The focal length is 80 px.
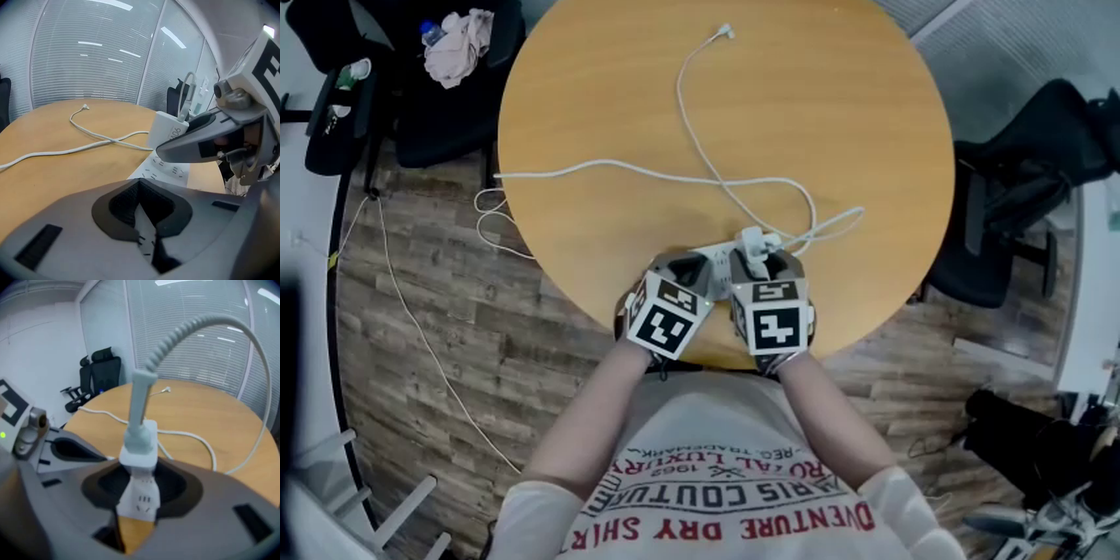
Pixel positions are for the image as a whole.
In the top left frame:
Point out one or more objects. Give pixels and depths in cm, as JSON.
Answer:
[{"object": "power strip", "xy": [163, 169], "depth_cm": 14.5}, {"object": "charger", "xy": [167, 130], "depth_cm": 10.9}]

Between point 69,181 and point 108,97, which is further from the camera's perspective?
point 108,97

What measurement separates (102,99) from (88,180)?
0.728 m

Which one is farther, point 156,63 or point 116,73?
point 156,63

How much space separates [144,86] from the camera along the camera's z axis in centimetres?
83.7

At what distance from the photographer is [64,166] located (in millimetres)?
109

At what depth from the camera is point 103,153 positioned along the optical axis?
0.162 m

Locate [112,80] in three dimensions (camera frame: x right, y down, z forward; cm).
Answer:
(-25.4, -55.0, 64.1)

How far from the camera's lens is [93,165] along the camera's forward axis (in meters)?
0.132

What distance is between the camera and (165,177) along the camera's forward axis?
0.132 meters

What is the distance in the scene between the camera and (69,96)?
52.5 centimetres

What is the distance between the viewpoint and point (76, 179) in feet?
0.333

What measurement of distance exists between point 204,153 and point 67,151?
22.1 cm

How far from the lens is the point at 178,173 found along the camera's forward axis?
145 mm

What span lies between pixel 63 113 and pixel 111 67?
60.5 cm

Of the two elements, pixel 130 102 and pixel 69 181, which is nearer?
pixel 69 181

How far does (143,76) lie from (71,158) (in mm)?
967

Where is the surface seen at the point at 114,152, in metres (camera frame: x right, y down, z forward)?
(-0.054, 0.028, 0.173)
